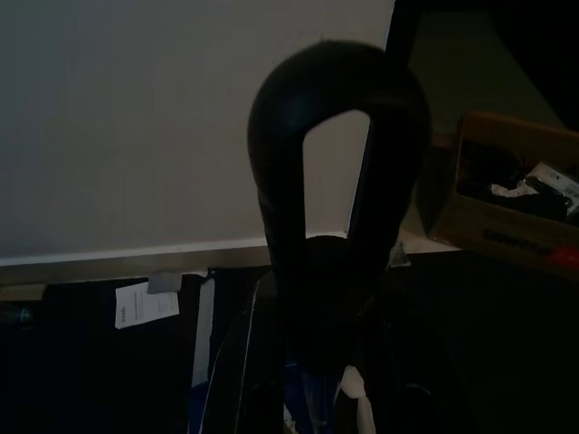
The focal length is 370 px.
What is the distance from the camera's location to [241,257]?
82.5 cm

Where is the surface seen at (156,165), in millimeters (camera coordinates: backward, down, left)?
(-587, -75, 211)

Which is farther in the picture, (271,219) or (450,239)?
(450,239)

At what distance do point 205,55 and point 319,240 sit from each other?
0.43m

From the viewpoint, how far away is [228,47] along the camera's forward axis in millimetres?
439

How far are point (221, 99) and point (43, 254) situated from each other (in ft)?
1.89

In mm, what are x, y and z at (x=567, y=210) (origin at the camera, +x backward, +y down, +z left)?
(-819, -4, -632)

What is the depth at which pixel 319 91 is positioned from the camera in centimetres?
4.7

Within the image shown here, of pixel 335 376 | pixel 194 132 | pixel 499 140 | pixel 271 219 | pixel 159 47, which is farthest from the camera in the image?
pixel 499 140

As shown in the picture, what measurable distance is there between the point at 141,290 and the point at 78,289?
14.9 cm

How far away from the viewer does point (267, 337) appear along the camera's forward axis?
0.07 metres

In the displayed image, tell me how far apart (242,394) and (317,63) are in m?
0.05

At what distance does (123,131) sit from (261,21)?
257 millimetres

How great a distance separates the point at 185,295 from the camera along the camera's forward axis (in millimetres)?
820

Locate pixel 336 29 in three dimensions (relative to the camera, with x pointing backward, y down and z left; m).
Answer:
(-0.433, -0.217, -0.059)

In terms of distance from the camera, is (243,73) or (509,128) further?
(509,128)

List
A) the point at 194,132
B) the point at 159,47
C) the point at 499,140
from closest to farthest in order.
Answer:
1. the point at 159,47
2. the point at 194,132
3. the point at 499,140

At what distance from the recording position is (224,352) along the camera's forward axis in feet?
0.23

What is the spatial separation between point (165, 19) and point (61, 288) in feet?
2.29

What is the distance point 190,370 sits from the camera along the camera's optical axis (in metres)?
0.72

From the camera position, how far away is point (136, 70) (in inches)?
17.84

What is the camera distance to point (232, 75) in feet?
1.54
